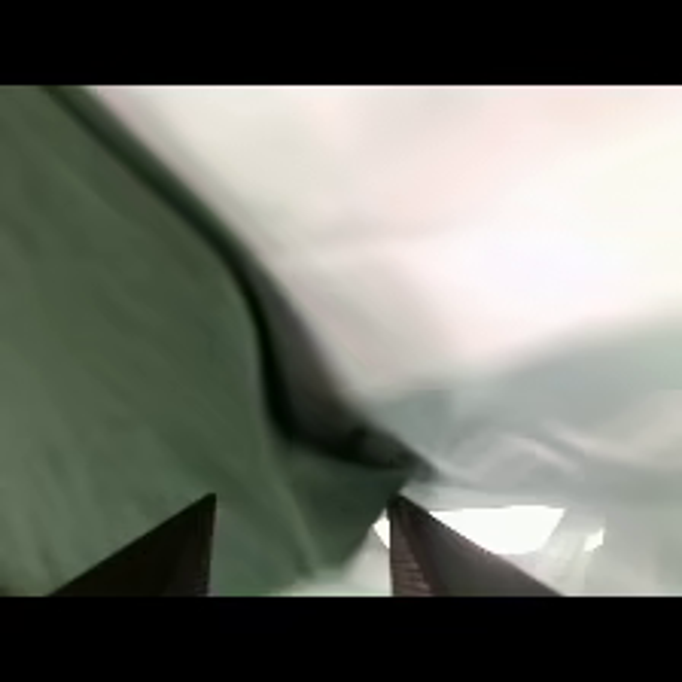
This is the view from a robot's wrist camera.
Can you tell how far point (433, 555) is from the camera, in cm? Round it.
That's 15cm.
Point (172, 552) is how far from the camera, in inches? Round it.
Estimated at 6in.
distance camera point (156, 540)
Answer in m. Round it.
I'd estimate 0.16m.
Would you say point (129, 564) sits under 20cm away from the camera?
yes
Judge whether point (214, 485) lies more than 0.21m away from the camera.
yes
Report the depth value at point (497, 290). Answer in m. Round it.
Its depth is about 0.14m.
